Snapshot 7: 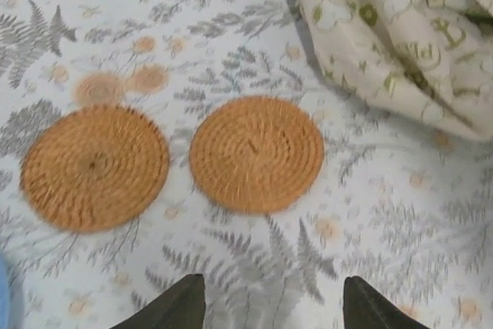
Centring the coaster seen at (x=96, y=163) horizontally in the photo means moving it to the right.
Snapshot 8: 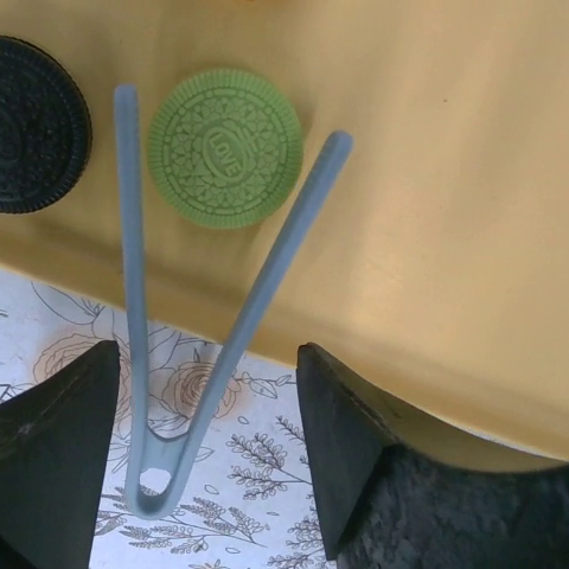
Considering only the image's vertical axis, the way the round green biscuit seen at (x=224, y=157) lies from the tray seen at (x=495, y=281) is up.
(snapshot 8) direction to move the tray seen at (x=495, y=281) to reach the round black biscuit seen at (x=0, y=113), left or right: left
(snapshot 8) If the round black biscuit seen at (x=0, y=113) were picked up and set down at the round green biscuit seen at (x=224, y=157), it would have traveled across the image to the right.
